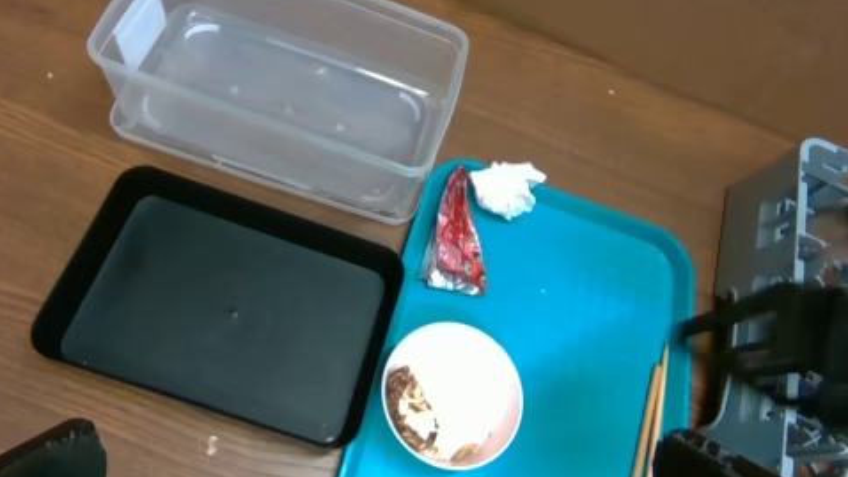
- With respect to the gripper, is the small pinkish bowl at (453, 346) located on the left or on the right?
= right
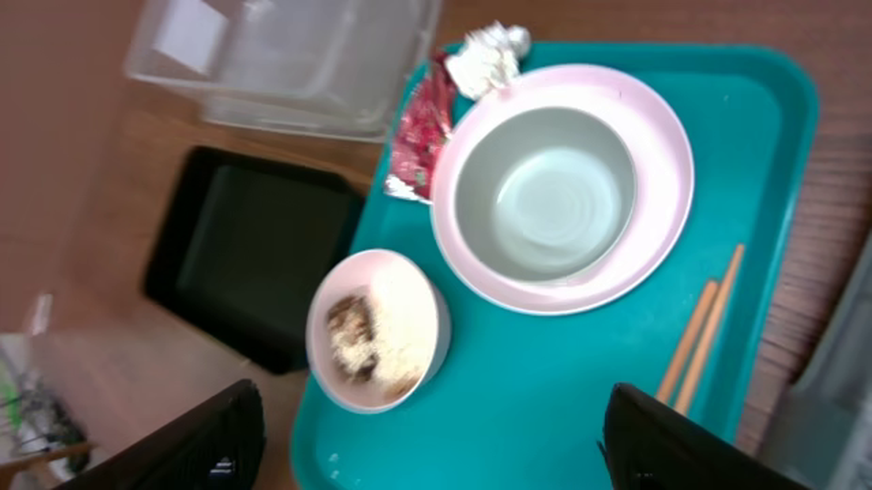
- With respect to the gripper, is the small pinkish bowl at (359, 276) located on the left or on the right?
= left
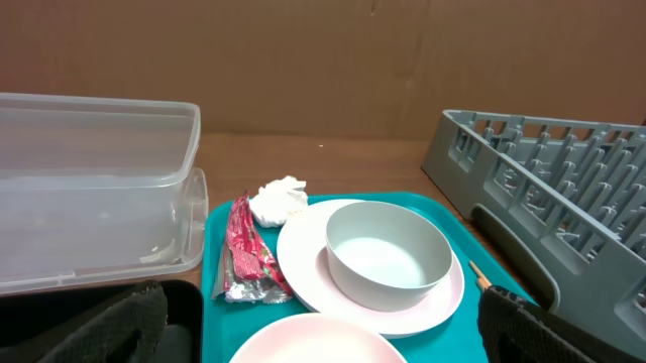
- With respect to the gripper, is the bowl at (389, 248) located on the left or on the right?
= right
